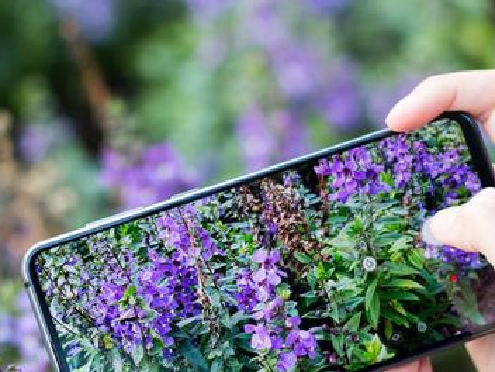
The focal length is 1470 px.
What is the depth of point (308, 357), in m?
0.50
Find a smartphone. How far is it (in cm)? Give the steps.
Location: (263, 286)
Endpoints: (56, 367), (491, 185)
Apparent size = sqrt((491 - 56)^2 + (367 - 185)^2) = 472 px
True size ≈ 15.9 cm
Depth = focal length * true size / apparent size = 1470 * 15.9 / 472 = 49.5 cm
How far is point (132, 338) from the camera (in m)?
0.48
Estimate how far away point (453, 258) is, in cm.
51.0
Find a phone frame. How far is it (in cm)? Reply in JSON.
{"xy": [191, 196], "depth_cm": 49.0}
